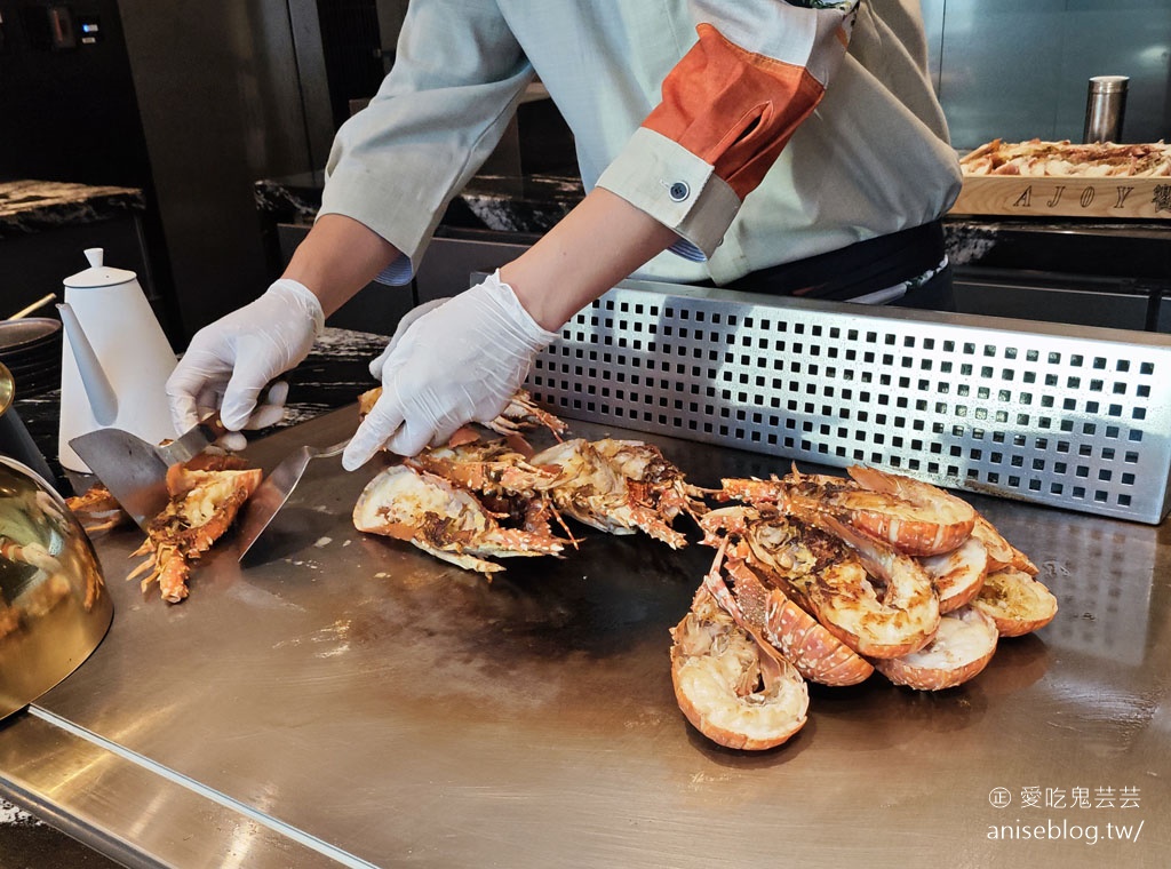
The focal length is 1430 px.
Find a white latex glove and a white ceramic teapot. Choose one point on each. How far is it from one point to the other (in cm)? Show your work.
White latex glove: at (449, 372), depth ~ 130.8 cm
White ceramic teapot: at (111, 359), depth ~ 143.0 cm
Gap in the image plane ~ 35.0 cm
Depth gap = 143.0 - 130.8 = 12.2 cm
Distance = sqrt(gap in the image plane**2 + depth gap**2) = sqrt(35.0**2 + 12.2**2) = 37.1 cm
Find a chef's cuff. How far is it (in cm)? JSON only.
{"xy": [674, 191], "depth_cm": 125.7}
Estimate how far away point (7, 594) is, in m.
1.10
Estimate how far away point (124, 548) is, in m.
1.35
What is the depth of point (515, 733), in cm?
108.8
